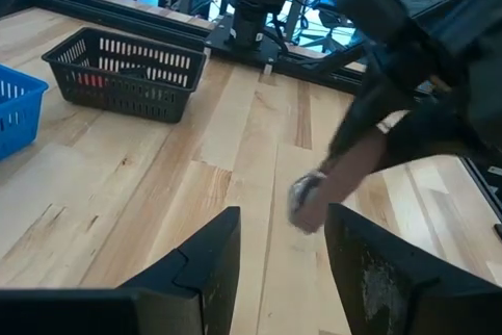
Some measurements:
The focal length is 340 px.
100 mm wide hole, the black basket pass or not

No

What is the distance between the camera and the black basket?

345 mm

